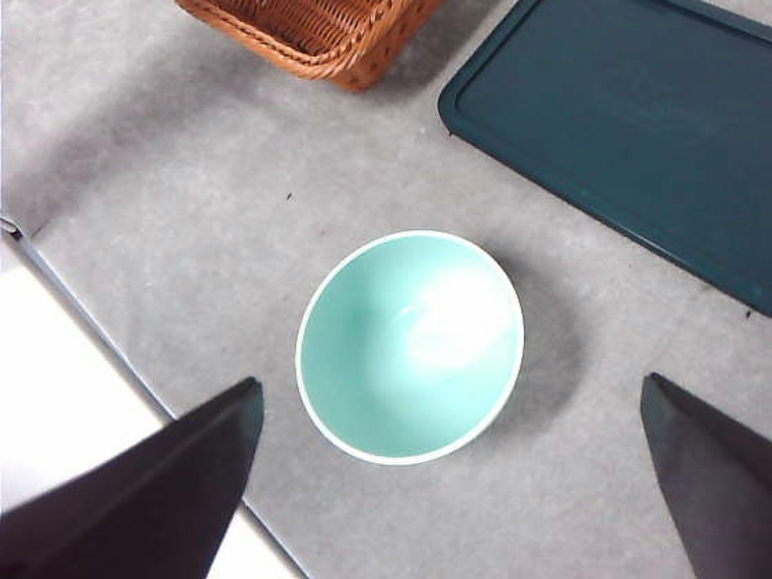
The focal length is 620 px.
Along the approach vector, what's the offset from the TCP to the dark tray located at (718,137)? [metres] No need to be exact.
0.27 metres
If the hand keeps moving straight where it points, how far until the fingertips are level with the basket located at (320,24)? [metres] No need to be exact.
0.42 metres
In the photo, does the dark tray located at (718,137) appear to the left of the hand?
Nope
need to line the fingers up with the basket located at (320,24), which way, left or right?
Left
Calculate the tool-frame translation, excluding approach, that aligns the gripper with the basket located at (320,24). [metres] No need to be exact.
0.10 metres left; 0.06 metres up
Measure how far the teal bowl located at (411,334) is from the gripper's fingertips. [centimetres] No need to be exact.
25 centimetres
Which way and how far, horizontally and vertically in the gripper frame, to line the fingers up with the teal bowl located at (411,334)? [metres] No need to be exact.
0.03 metres left; 0.11 metres down
